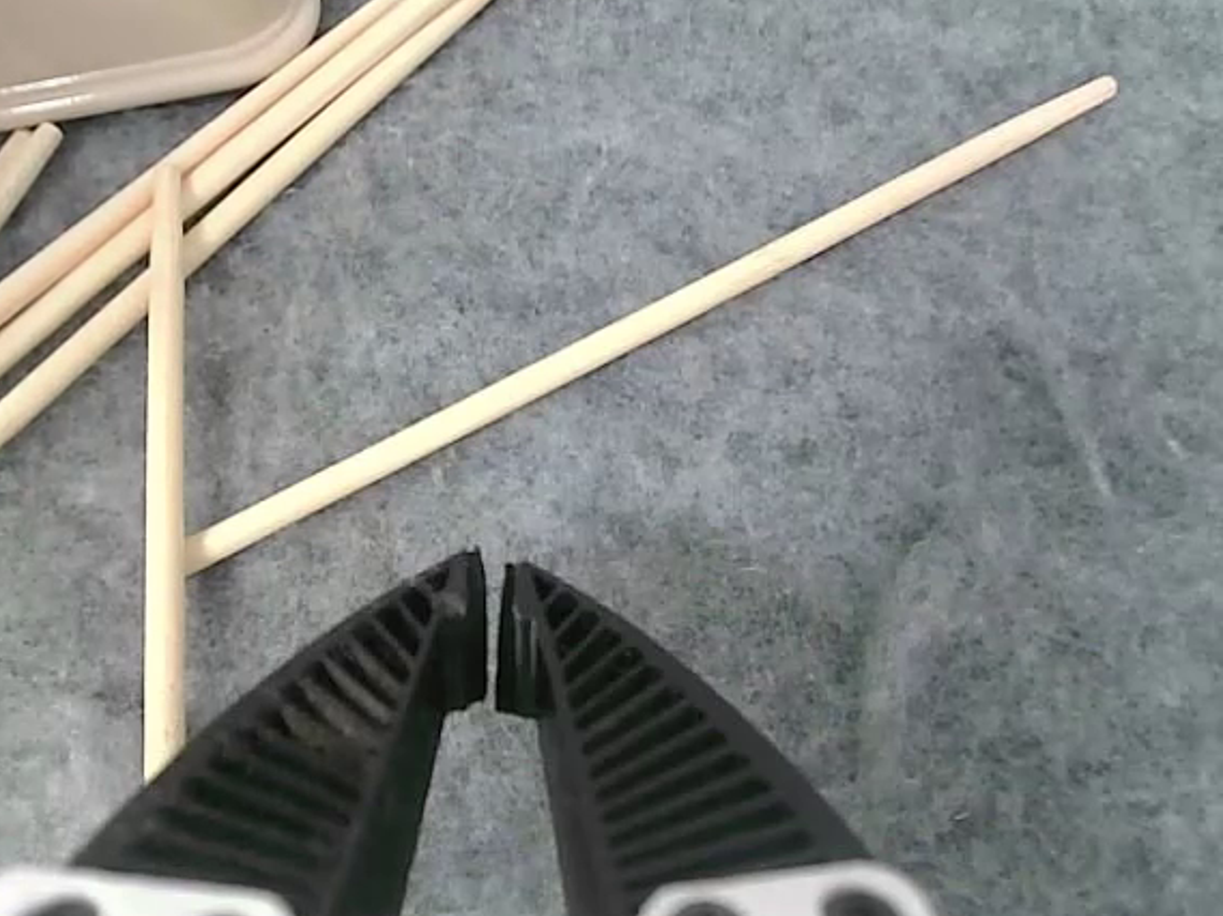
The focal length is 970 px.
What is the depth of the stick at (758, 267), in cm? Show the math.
Real span ~ 19.2 cm
Opposite edges: (187, 558), (1114, 86)
Span in the image = sqrt((1114 - 187)**2 + (558 - 86)**2) = 1040 px
Depth = focal length * real span / span in the image = 970 * 19.2 / 1040 = 17.9 cm
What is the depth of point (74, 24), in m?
0.180
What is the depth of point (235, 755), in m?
0.092
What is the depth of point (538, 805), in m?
0.143
